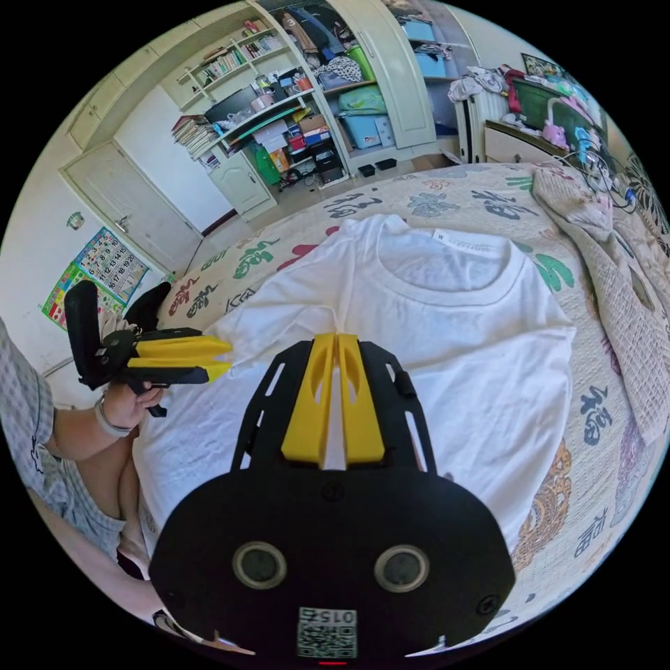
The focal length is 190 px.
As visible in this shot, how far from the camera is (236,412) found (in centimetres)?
18.2

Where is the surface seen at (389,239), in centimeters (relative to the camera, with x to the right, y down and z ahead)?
(6.5, -12.2, 21.6)

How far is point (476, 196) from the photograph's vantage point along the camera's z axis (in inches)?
8.18

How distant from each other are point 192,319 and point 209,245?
6.654 ft

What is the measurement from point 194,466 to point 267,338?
0.608 feet

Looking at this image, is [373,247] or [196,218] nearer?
[373,247]

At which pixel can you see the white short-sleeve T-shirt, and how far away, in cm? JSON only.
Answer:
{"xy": [447, 349], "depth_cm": 14.3}

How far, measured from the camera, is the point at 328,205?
1.058 feet

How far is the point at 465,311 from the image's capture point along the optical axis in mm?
148

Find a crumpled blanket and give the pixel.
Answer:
[600,230]

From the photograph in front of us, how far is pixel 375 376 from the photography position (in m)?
0.086

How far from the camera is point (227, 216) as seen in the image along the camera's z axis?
181.6 cm

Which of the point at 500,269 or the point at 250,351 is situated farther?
the point at 250,351

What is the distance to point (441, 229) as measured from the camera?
18.2 centimetres

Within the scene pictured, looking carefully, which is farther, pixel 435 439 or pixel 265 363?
pixel 265 363

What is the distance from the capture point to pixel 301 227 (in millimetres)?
309

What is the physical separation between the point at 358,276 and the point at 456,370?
13.6cm

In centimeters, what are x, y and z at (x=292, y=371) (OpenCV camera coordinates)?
(-2.0, 1.5, 8.8)
